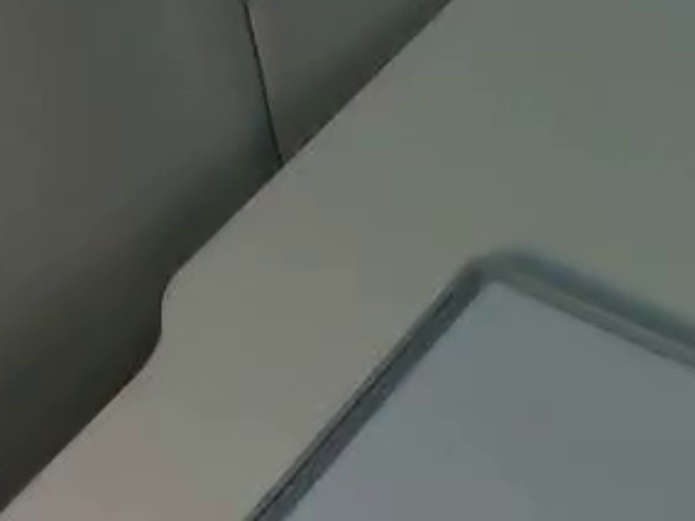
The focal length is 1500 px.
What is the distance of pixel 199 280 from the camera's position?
2.673 feet

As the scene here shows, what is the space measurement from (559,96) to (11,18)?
0.323 m

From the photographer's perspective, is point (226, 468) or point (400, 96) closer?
point (226, 468)

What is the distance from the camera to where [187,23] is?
80.0cm

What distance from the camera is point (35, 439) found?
83.7 cm

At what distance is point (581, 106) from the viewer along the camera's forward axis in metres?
0.864

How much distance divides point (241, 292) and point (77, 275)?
0.089 m

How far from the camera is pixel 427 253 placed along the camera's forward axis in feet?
2.639

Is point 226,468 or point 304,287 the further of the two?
point 304,287

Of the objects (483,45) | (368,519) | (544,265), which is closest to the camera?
(368,519)

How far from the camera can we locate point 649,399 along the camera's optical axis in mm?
715

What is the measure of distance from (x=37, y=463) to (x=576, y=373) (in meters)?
0.315

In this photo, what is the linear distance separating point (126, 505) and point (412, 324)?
0.171 metres

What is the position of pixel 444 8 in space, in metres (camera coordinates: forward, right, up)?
(0.941, 0.060, 0.156)

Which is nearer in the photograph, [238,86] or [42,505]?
[42,505]

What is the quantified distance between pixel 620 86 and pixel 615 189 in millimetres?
82

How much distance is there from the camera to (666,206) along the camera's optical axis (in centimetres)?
80.3

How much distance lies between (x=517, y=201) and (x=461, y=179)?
36 mm

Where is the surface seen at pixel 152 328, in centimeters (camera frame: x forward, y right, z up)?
(88.2, -11.4, -4.0)

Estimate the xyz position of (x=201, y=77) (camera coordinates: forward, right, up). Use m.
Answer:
(0.827, -0.079, 0.099)

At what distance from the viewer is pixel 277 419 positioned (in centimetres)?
74.4

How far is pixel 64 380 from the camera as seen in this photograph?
83.9 cm

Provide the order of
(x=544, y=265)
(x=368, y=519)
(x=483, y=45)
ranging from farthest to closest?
(x=483, y=45) → (x=544, y=265) → (x=368, y=519)
